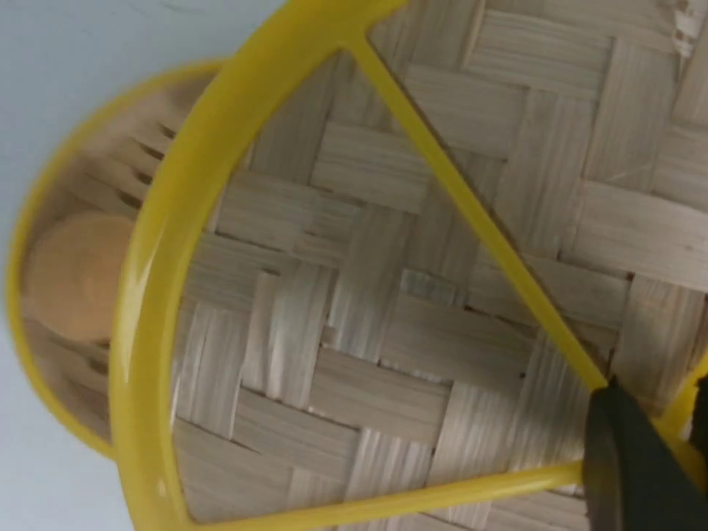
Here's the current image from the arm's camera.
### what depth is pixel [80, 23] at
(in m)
0.369

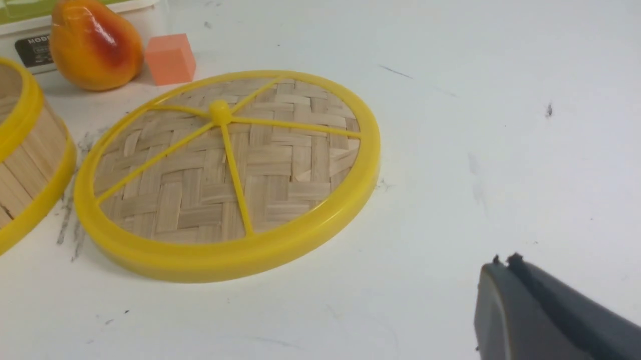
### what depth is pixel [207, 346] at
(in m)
0.248

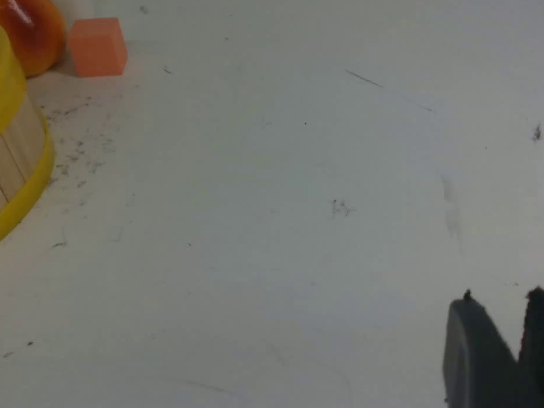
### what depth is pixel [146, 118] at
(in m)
0.409

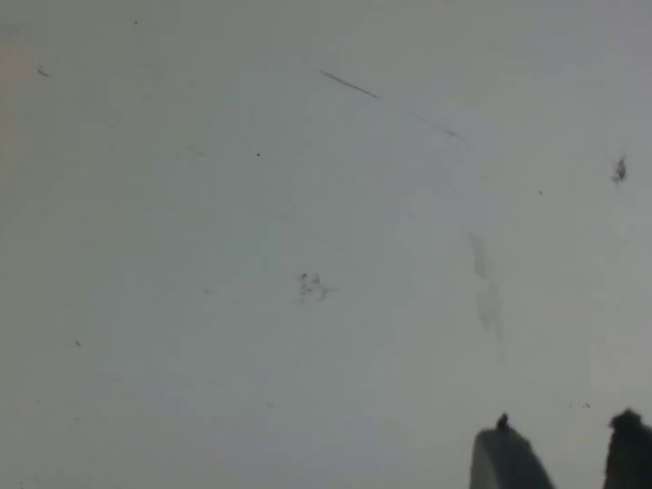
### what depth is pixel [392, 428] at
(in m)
0.273

